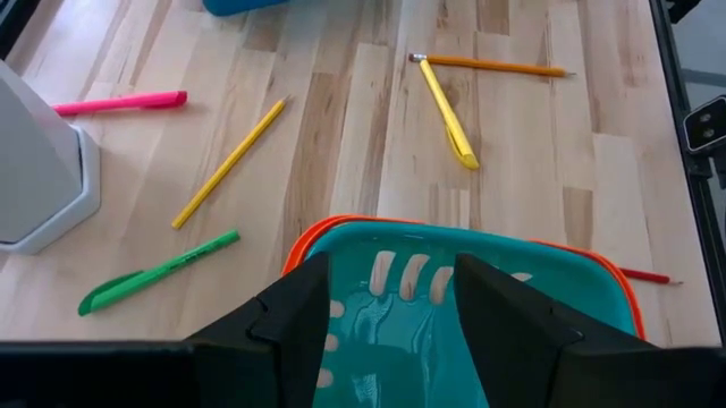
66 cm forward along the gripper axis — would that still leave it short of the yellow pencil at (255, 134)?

Nope.

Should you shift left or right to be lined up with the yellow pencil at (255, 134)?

Left.

